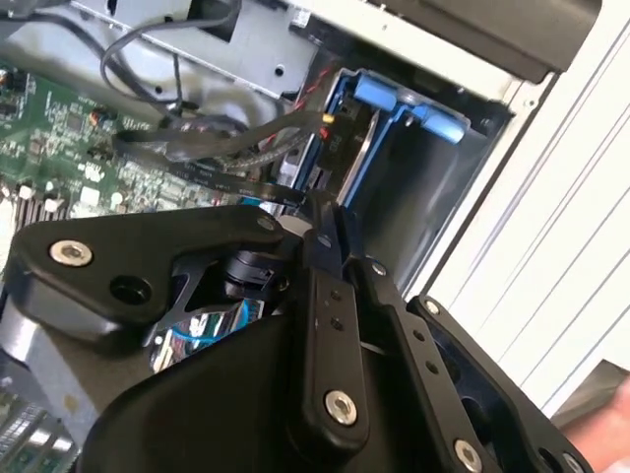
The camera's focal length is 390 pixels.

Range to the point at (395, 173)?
27.8 cm.

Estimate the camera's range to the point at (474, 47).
13.9 cm.

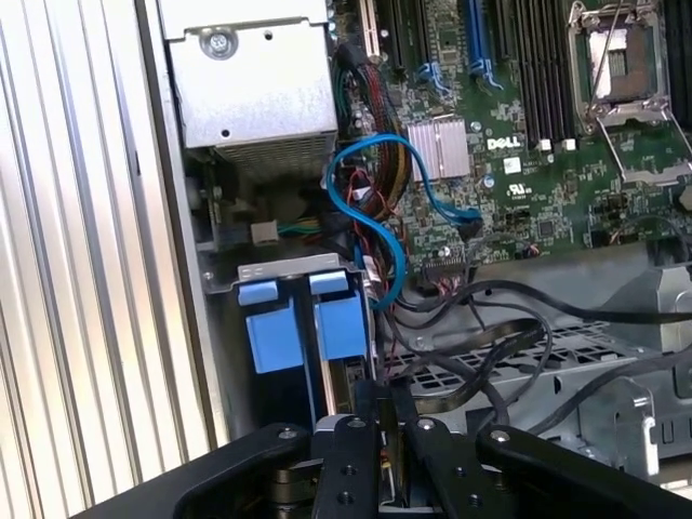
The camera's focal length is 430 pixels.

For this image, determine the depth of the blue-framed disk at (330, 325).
19.0 cm.

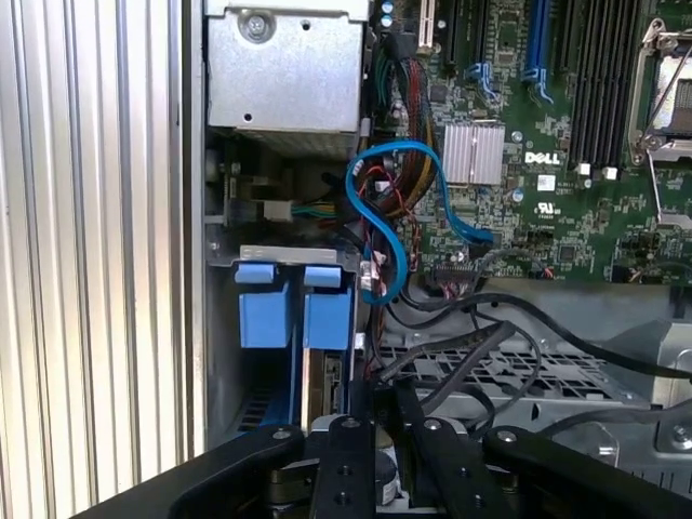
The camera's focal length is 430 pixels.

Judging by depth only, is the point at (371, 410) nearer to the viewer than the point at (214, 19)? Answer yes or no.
Yes.

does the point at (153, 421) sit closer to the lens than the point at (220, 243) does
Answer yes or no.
No.

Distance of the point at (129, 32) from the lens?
32.1 cm.

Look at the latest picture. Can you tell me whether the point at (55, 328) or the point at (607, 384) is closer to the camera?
The point at (607, 384).

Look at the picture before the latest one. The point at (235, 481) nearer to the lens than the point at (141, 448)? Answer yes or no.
Yes.

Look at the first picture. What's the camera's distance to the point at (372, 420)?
7.4 cm.

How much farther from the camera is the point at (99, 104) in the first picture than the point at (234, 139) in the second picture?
12.0 cm.

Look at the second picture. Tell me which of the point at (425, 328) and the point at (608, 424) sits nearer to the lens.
The point at (608, 424).

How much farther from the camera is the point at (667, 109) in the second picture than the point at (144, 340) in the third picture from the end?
26.4 cm.

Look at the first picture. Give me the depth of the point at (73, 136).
29.9 cm.

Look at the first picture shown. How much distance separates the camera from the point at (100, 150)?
30.1 cm.

